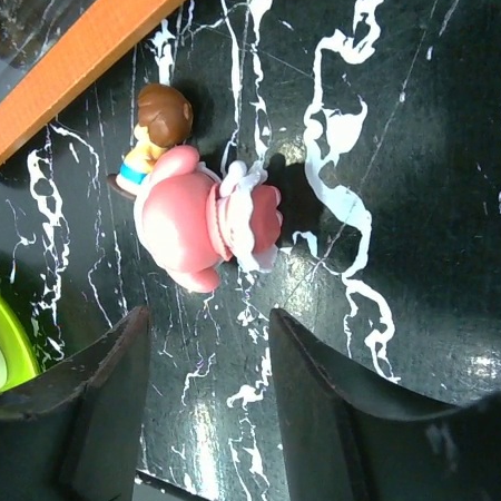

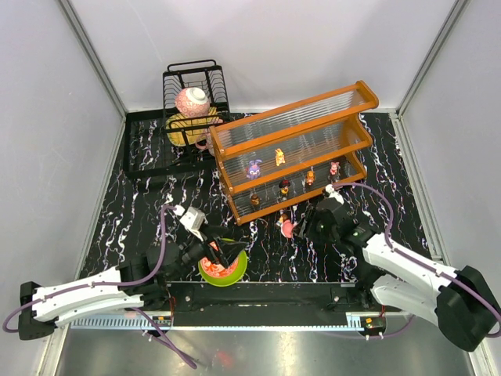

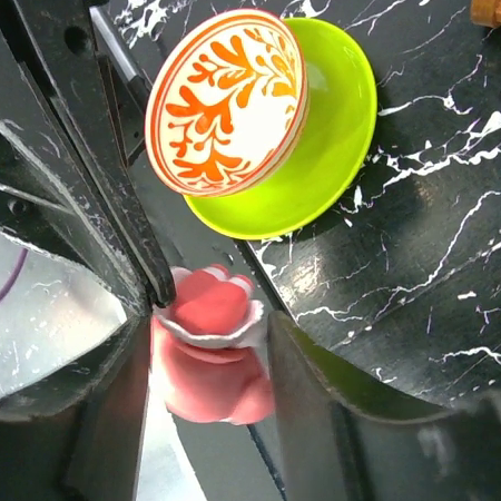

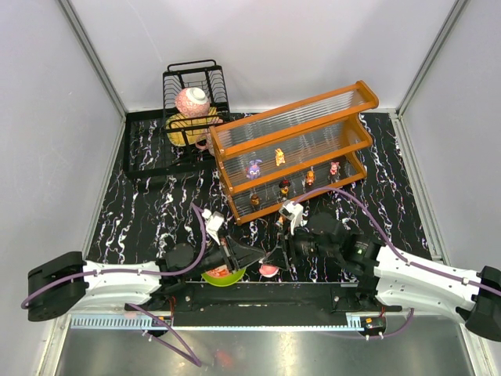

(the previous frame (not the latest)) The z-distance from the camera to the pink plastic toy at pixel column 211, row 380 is 140 mm.
